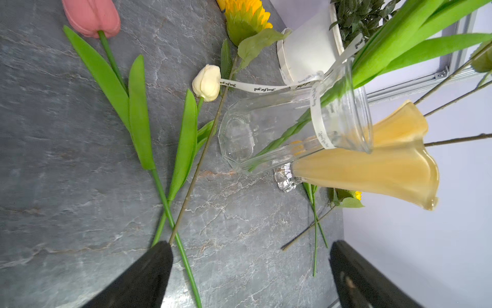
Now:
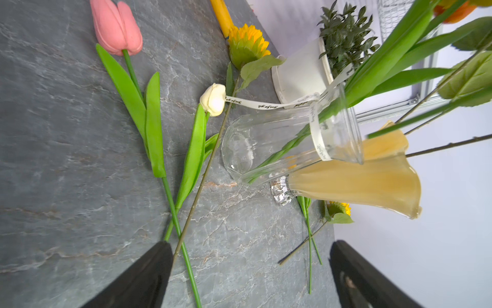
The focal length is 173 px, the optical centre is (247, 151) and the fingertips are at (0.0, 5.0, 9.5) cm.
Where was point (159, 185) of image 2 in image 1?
[150, 177]
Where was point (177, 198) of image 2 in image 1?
[169, 190]
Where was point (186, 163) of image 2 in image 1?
[177, 154]
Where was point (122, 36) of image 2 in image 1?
[93, 15]
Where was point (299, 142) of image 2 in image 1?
[300, 129]
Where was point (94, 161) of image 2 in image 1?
[76, 155]
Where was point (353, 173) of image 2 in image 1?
[362, 161]
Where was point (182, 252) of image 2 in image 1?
[177, 243]
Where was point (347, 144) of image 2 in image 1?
[352, 132]
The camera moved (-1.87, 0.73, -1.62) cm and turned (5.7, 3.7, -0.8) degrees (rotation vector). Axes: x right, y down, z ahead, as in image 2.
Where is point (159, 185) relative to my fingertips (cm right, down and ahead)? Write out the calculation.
Same point in image 1: (150, 177)
Lens distortion: small
With the camera's turn undone = (150, 177) rotated by (-5.7, -3.7, 0.8) degrees = (132, 195)
Parallax in x = 132 - 159 = -27 px
Pixels from centre = 132 - 247 = -115 px
Depth = (focal length * move right - pixels from centre * move ahead) / parallax = (173 * (-1.87) - (-115) * (-1.62)) / (-27) = (-323.51 - 186.3) / (-27) = -509.81 / (-27) = 18.9 cm
Right of the camera ≈ -9.7 cm
Down from the camera ≈ 3.5 cm
From the fingertips = (right, down, depth) - fingertips = (-9.7, 3.5, 18.9) - (0.0, 5.0, 9.5) = (-9.7, -1.5, 9.4) cm
Would closing now pinch that exact spot? no
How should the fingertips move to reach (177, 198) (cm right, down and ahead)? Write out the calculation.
Same point in image 1: (169, 190)
Lens distortion: small
With the camera's turn undone = (169, 190) rotated by (-5.7, -3.7, 0.8) degrees = (152, 209)
Parallax in x = 152 - 177 = -25 px
Pixels from centre = 152 - 247 = -95 px
Depth = (focal length * move right - pixels from centre * move ahead) / parallax = (173 * (-1.87) - (-95) * (-1.62)) / (-25) = (-323.51 - 153.9) / (-25) = -477.41 / (-25) = 19.1 cm
Right of the camera ≈ -7.8 cm
Down from the camera ≈ 4.8 cm
From the fingertips = (right, down, depth) - fingertips = (-7.8, 4.8, 19.1) - (0.0, 5.0, 9.5) = (-7.8, -0.2, 9.6) cm
Would closing now pinch that exact spot? no
